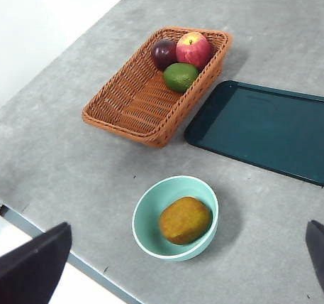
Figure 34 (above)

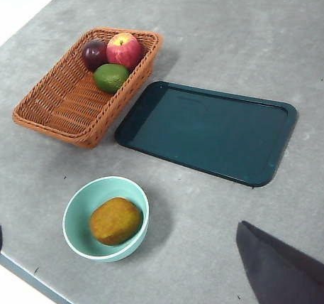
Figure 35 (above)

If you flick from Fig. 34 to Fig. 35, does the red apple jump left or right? left
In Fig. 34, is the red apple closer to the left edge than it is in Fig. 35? no
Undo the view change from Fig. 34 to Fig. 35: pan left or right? left
